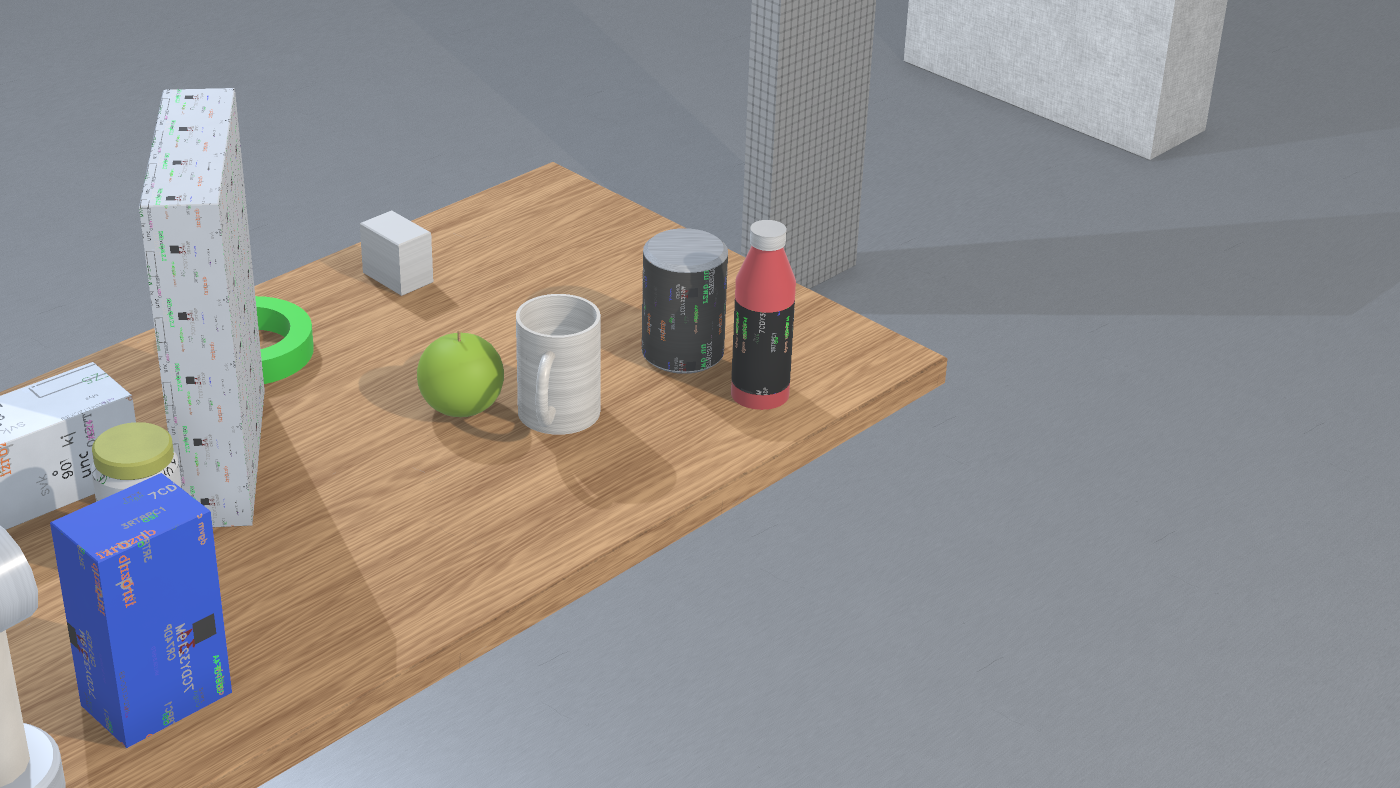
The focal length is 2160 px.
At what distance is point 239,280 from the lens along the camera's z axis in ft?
5.533

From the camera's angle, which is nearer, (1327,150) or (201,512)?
(201,512)

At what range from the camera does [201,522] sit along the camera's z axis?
145.3cm

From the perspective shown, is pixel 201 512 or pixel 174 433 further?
pixel 174 433

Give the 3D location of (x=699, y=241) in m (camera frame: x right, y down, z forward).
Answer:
(0.000, -0.133, 1.890)

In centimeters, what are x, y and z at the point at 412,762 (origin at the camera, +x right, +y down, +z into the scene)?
(-31.6, 40.5, 238.1)

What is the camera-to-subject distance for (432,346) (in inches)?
71.78

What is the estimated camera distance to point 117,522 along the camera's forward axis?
1440 millimetres

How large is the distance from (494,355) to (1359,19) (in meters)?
2.869

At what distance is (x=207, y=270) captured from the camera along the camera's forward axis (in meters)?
1.580

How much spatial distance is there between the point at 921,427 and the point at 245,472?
144.2 centimetres

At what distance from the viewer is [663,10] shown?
4144mm

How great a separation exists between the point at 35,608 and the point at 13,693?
0.068 metres

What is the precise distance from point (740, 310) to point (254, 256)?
1651 millimetres

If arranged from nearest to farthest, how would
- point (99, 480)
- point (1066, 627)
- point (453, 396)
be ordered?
point (99, 480) < point (453, 396) < point (1066, 627)

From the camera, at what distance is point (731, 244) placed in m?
3.381

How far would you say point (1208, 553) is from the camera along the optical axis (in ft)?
8.994
